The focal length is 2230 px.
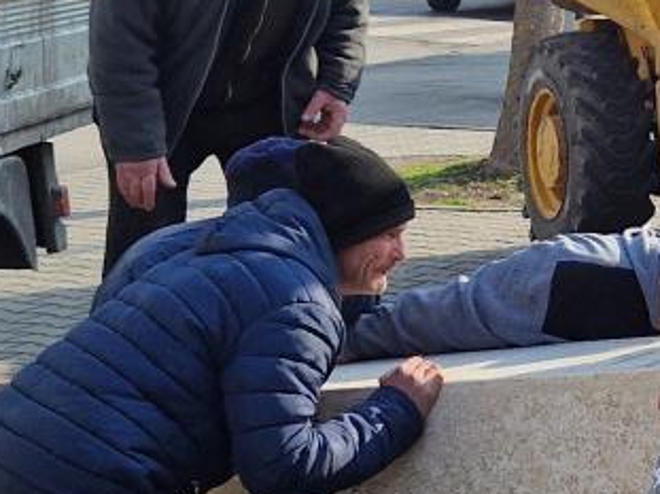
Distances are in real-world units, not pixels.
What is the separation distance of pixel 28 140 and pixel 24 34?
1.11 ft

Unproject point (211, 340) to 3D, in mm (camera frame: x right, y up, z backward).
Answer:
(-207, -164, -3945)

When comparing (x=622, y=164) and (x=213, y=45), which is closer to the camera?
(x=213, y=45)

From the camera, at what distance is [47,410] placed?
397 centimetres

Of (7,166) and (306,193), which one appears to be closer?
(306,193)

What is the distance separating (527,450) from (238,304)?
65 centimetres

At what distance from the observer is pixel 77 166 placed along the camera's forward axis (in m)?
13.6

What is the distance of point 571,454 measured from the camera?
13.7ft

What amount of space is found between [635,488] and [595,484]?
78 mm

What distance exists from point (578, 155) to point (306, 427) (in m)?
6.10

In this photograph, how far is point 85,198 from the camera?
12312mm

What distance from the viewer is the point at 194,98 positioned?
5679 millimetres

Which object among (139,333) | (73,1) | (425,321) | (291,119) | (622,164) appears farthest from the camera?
(622,164)

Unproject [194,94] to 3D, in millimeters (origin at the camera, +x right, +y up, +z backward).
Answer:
(-340, 384, -5675)

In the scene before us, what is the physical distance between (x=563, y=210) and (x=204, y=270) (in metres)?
6.29

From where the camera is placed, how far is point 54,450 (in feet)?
12.9

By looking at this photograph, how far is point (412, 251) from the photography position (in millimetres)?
10445

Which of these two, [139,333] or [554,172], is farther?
[554,172]

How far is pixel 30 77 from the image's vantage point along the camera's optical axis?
281 inches

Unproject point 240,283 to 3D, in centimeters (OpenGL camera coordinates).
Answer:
(-16, -6, -398)

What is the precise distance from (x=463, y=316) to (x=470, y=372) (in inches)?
20.4

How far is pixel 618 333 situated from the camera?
4887 mm

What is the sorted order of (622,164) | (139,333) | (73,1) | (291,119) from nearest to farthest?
1. (139,333)
2. (291,119)
3. (73,1)
4. (622,164)
